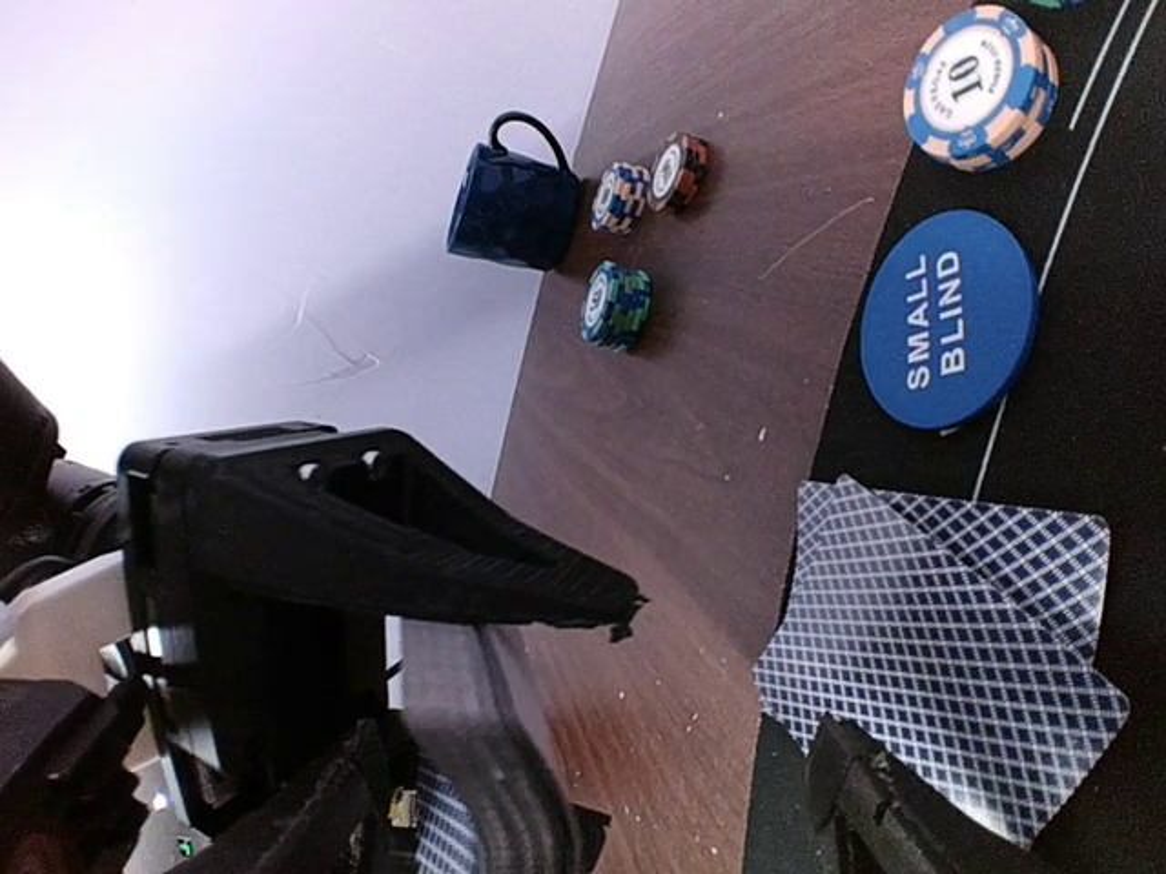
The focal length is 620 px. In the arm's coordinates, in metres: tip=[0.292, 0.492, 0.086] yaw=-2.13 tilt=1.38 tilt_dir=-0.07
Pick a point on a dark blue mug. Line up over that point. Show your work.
Dark blue mug: pixel (516, 208)
Spot straight below the gripper: (884, 747)
Error right in the picture ≈ -0.148 m
Error up in the picture ≈ 0.369 m
Picture right, in the arm's axes = (cos(yaw), sin(yaw)) = (cos(-2.13), sin(-2.13)) = (-0.531, -0.848)
Picture up, in the arm's axes = (-sin(yaw), cos(yaw)) = (0.848, -0.531)
Move = error right × picture right + error up × picture up = -0.148 × (-0.531, -0.848) + 0.369 × (0.848, -0.531) = (0.391, -0.070) m
Goal = tip + move = (0.292, 0.492) + (0.391, -0.070) = (0.683, 0.422) m
Distance to move = √(0.391² + (-0.070)²) = 0.397 m
Lined up to begin with (within 0.02 m)? 0.397 ≥ 0.02, so no
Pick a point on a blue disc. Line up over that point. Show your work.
Blue disc: pixel (950, 317)
Spot straight below the gripper: (884, 747)
Error right in the picture ≈ 0.055 m
Error up in the picture ≈ 0.074 m
Picture right, in the arm's axes = (cos(yaw), sin(yaw)) = (cos(-2.13), sin(-2.13)) = (-0.531, -0.848)
Picture up, in the arm's axes = (-sin(yaw), cos(yaw)) = (0.848, -0.531)
Move = error right × picture right + error up × picture up = 0.055 × (-0.531, -0.848) + 0.074 × (0.848, -0.531) = (0.034, -0.086) m
Goal = tip + move = (0.292, 0.492) + (0.034, -0.086) = (0.326, 0.406) m
Distance to move = √(0.034² + (-0.086)²) = 0.092 m
Lined up to begin with (within 0.02 m)? 0.092 ≥ 0.02, so no
